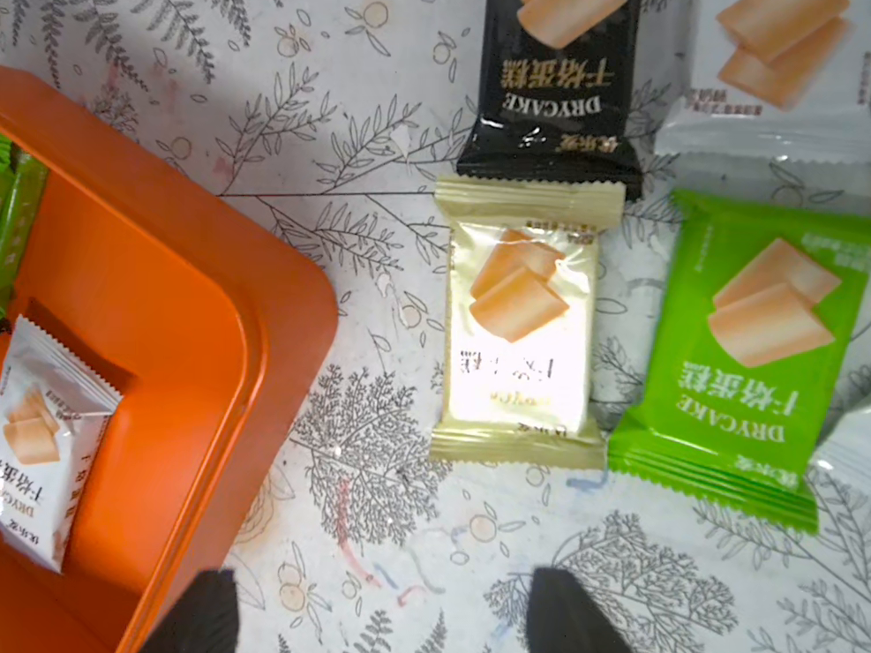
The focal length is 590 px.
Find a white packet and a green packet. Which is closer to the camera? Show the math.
White packet: at (57, 401), depth ≈ 23.0 cm
Green packet: at (722, 427), depth ≈ 16.4 cm
Compare the depths: 16.4 < 23.0
Answer: green packet
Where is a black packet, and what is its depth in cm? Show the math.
Pixel: (551, 93)
Edges: (484, 30), (635, 45)
Span in pixels = √((635 - 484)² + (45 - 30)²) = 152 px
Physical span ≈ 4.2 cm
Depth = focal length · physical span / span in pixels = 590 · 4.2 / 152 = 16.3 cm
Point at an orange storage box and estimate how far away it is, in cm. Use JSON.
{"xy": [169, 291], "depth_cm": 23.2}
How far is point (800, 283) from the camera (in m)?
0.16
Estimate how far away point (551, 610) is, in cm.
8.5
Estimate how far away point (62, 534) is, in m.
0.24
